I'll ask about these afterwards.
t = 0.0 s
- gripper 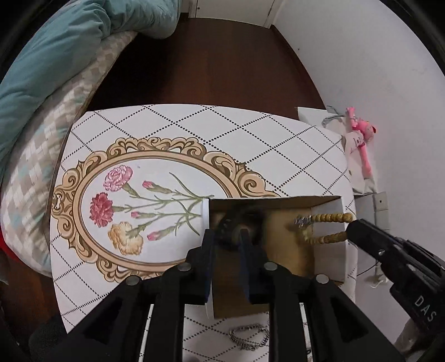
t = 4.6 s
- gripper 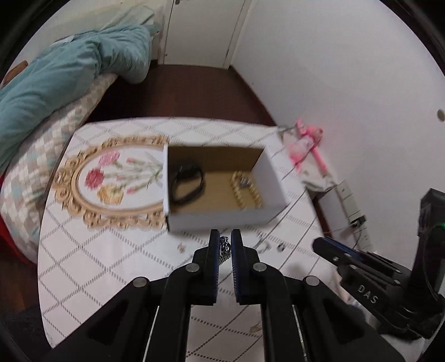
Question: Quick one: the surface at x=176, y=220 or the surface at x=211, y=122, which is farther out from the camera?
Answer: In this photo, of the surface at x=211, y=122 and the surface at x=176, y=220, the more distant one is the surface at x=211, y=122.

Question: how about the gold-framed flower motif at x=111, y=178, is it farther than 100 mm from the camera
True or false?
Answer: true

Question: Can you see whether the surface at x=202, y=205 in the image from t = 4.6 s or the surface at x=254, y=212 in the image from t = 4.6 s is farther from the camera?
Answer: Checking the surface at x=202, y=205 in the image from t = 4.6 s against the surface at x=254, y=212 in the image from t = 4.6 s, the farther from the camera turns out to be the surface at x=202, y=205 in the image from t = 4.6 s.

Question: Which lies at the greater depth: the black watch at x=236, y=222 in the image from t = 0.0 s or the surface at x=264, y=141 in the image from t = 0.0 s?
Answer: Between the black watch at x=236, y=222 in the image from t = 0.0 s and the surface at x=264, y=141 in the image from t = 0.0 s, the greater distance from the camera belongs to the surface at x=264, y=141 in the image from t = 0.0 s.

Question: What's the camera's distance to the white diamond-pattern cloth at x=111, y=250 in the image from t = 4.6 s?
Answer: The distance from the camera to the white diamond-pattern cloth at x=111, y=250 in the image from t = 4.6 s comes out to 204 mm.

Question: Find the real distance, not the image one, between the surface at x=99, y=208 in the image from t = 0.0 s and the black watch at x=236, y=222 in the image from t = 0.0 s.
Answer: Measured in 3D, the distance from the surface at x=99, y=208 in the image from t = 0.0 s to the black watch at x=236, y=222 in the image from t = 0.0 s is 190 mm.

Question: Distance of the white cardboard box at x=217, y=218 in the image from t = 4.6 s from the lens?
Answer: In camera coordinates, the white cardboard box at x=217, y=218 in the image from t = 4.6 s has a depth of 226 mm.

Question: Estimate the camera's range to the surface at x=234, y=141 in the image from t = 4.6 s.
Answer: From the lens, the surface at x=234, y=141 in the image from t = 4.6 s is about 390 mm away.

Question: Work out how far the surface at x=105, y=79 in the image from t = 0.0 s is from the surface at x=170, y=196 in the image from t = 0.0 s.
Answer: As the crow flies, the surface at x=105, y=79 in the image from t = 0.0 s to the surface at x=170, y=196 in the image from t = 0.0 s is 1103 mm.

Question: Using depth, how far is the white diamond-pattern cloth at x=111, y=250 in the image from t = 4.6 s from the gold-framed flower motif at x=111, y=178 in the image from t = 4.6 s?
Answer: The actual distance between the white diamond-pattern cloth at x=111, y=250 in the image from t = 4.6 s and the gold-framed flower motif at x=111, y=178 in the image from t = 4.6 s is close to 131 mm.

